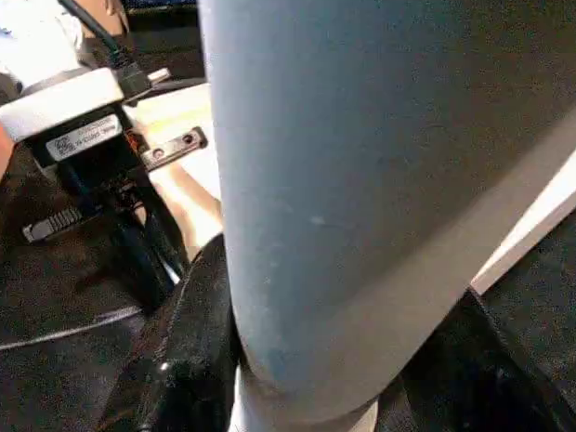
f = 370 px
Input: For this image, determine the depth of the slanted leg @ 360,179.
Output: Around 5 centimetres.
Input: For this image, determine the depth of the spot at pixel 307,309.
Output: Around 6 centimetres.
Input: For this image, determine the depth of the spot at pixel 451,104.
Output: Around 4 centimetres.
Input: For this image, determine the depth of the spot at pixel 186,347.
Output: Around 6 centimetres.
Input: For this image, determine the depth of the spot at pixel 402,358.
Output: Around 8 centimetres.
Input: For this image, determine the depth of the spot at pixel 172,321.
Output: Around 7 centimetres.
